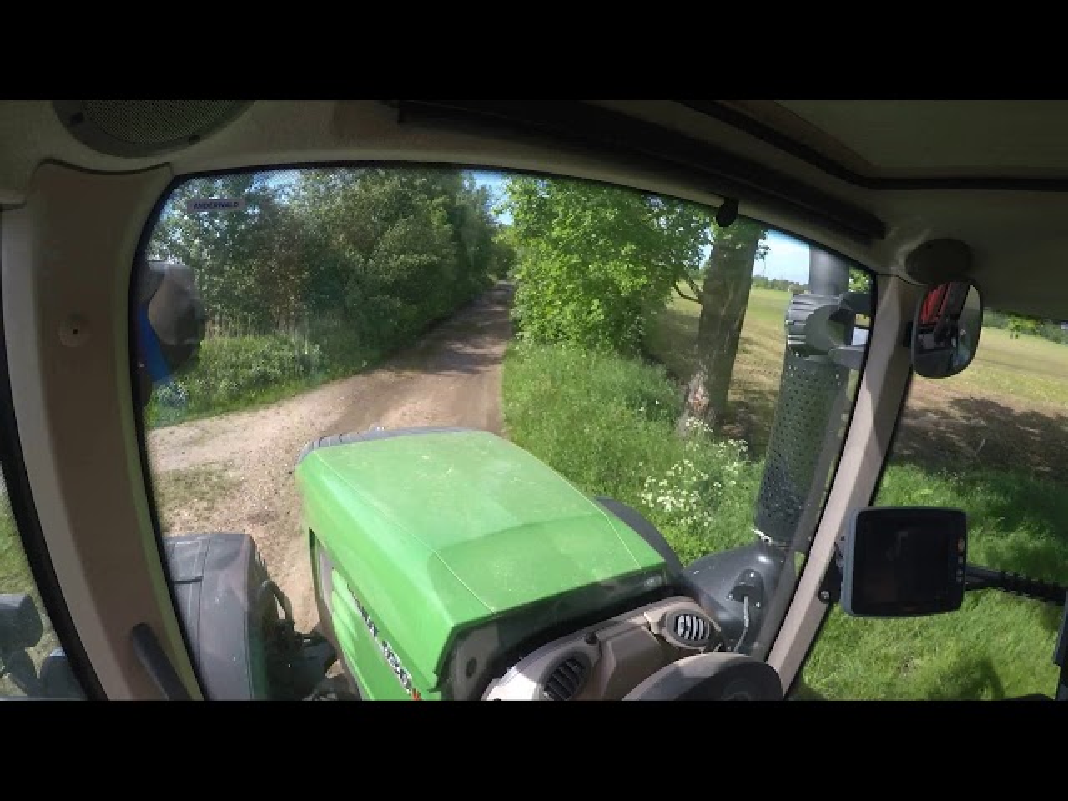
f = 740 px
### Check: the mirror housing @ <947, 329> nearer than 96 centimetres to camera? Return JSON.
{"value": false}

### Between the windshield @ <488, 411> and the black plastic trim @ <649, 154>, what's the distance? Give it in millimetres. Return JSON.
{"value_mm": 633}

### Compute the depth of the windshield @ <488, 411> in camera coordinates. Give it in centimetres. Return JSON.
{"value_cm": 157.6}

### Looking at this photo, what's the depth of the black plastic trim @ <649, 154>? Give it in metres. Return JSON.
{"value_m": 1.205}

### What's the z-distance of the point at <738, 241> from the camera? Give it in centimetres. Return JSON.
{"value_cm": 149.7}

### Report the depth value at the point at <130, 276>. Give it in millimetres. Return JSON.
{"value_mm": 1260}

